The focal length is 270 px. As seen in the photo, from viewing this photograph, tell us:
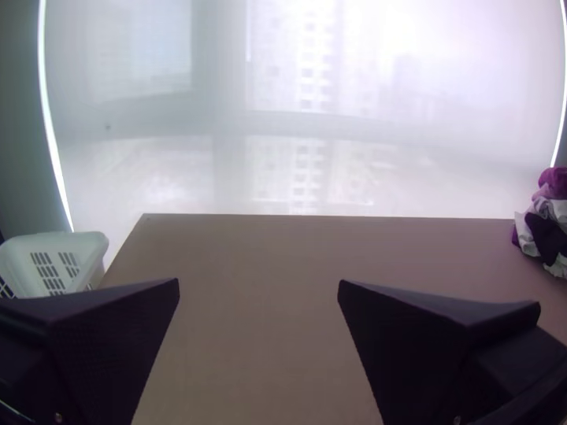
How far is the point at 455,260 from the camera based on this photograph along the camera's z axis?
0.49m

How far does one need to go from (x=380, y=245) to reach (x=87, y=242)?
59.4cm

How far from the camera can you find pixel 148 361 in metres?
0.07

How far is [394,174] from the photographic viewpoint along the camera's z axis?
2.309ft

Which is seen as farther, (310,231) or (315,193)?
(315,193)

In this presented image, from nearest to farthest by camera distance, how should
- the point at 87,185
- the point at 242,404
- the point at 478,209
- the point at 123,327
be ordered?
the point at 123,327, the point at 242,404, the point at 87,185, the point at 478,209

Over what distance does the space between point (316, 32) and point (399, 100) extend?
0.26 meters

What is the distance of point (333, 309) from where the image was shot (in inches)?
14.77

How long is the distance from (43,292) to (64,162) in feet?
1.29

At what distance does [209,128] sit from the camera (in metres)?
0.62

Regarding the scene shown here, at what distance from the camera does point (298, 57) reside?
54.8cm

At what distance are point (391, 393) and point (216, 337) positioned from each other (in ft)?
0.99

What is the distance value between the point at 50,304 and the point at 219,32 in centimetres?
63.6

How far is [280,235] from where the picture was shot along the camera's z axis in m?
0.53

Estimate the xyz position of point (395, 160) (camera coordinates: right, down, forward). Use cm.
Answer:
(30.5, -13.9, 68.3)

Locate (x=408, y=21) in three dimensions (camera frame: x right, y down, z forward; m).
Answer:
(0.325, -0.473, 0.502)

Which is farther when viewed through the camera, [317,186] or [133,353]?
[317,186]

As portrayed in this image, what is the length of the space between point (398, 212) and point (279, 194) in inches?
14.35

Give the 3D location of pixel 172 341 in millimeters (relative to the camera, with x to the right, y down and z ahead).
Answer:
(-142, 169, 304)

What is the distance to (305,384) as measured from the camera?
0.27 m

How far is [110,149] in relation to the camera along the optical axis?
0.61m

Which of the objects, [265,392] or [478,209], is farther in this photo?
[478,209]

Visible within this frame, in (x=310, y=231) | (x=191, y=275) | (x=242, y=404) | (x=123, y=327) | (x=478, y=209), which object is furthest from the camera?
(x=478, y=209)
